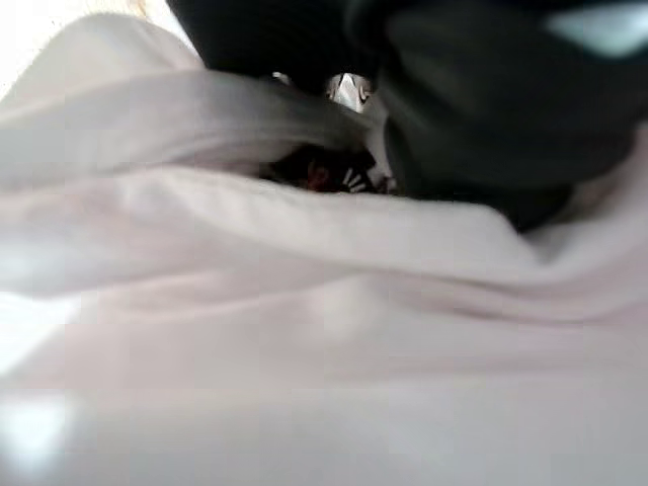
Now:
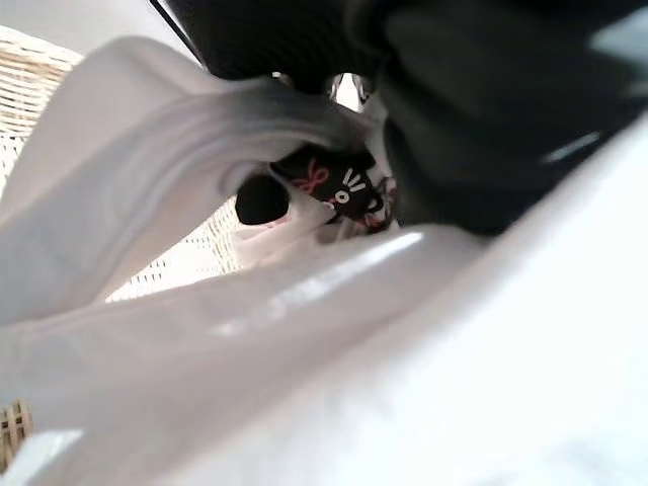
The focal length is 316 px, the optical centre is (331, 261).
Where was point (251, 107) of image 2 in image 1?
moved
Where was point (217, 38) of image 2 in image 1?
on the gripper
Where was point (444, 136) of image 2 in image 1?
on the gripper
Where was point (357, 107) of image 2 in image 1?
moved
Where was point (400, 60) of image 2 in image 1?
on the gripper
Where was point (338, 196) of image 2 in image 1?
moved
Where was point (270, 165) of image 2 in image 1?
on the gripper
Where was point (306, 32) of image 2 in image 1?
on the gripper
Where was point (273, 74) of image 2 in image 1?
on the gripper
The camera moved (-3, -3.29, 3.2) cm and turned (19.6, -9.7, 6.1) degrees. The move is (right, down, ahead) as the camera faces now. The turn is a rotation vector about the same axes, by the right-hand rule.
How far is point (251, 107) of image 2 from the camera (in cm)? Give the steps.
Same point in image 1: it moved, so can't triangulate
Depth by eye ≈ 8.8 cm
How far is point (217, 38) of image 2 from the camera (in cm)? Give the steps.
Same point in image 1: it moves with the camera, so can't triangulate
Depth by eye ≈ 7.0 cm
